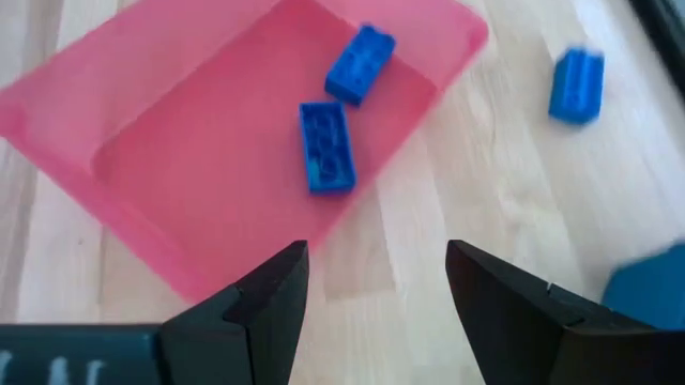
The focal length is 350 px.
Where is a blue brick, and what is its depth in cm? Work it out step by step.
Location: (332, 174)
Edges: (305, 150), (350, 144)
Size in the image = √((350 − 305)² + (150 − 144)²) = 45 px
True size ≈ 3.2 cm
Depth = focal length × true size ÷ size in the image = 350 × 3.2 ÷ 45 = 24.9 cm
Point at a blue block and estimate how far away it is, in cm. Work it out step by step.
Location: (367, 54)
Edges: (342, 53), (377, 75)
Size in the image = √((377 − 342)² + (75 − 53)²) = 41 px
True size ≈ 3.3 cm
Depth = focal length × true size ÷ size in the image = 350 × 3.3 ÷ 41 = 28.2 cm
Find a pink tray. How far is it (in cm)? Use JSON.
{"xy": [151, 118], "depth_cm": 25.7}
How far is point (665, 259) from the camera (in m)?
0.210
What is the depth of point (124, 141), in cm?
24.9
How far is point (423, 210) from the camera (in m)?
0.255
